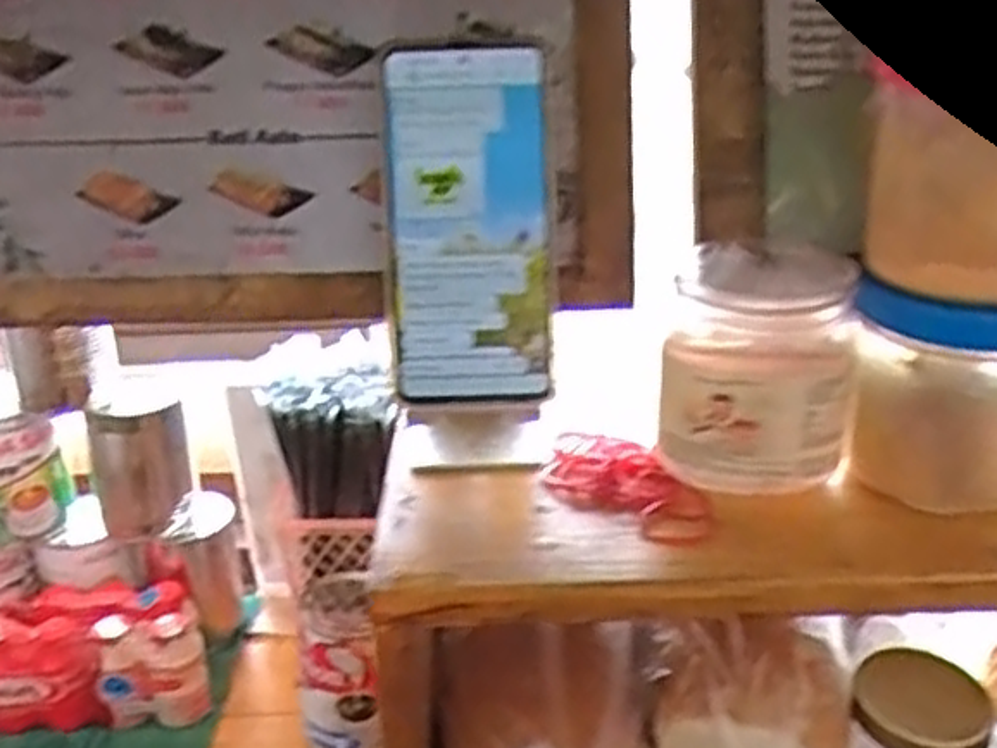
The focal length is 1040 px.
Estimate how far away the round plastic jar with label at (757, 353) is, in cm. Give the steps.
Opposite edges: (759, 243), (757, 494)
Actual span ≈ 11.1 cm
Span in the image = √((759 − 757)² + (494 − 243)²) = 251 px
Depth = focal length × actual span / span in the image = 1040 × 11.1 / 251 = 46.0 cm
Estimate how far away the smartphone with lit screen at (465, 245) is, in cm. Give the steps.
Opposite edges: (463, 41), (474, 403)
Actual span ≈ 15.8 cm
Span in the image = √((474 − 463)² + (403 − 41)²) = 362 px
Depth = focal length × actual span / span in the image = 1040 × 15.8 / 362 = 45.4 cm
